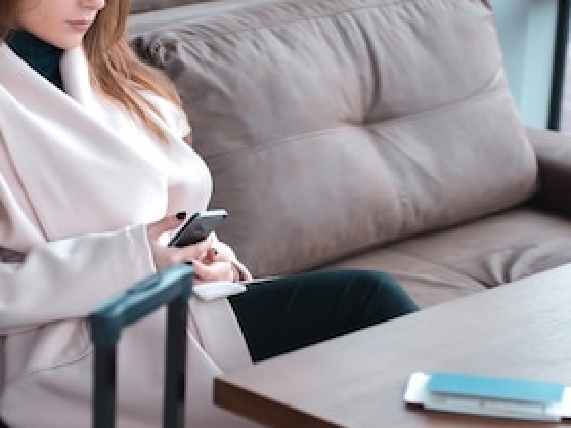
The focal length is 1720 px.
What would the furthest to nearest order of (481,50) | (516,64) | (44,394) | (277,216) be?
(516,64) > (481,50) > (277,216) > (44,394)

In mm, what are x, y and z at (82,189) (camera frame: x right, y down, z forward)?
(-266, -32, 2254)

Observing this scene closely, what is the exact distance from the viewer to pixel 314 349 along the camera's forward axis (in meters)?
1.85

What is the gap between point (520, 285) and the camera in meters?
2.06

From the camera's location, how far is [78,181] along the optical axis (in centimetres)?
225

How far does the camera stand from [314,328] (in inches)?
90.1

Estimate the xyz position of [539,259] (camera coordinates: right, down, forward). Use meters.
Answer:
(0.44, 0.08, 2.95)

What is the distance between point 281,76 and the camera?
109 inches

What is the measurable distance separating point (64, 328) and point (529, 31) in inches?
88.0

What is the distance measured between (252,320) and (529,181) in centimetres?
103

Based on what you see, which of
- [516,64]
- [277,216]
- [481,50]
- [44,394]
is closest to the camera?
[44,394]

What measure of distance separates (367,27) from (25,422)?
1103 millimetres

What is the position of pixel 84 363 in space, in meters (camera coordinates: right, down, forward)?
(-0.26, 0.19, 2.18)

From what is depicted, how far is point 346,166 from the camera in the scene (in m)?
2.83

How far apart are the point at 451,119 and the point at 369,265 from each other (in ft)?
1.13

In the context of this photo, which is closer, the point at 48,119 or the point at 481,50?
the point at 48,119

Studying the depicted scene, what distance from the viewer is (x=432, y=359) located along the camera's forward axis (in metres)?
1.82

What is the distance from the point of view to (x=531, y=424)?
1658mm

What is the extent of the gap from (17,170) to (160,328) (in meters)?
0.28

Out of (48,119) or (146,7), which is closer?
(48,119)

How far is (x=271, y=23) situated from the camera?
285 cm

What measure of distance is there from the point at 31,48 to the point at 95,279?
372 millimetres

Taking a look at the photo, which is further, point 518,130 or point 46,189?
point 518,130
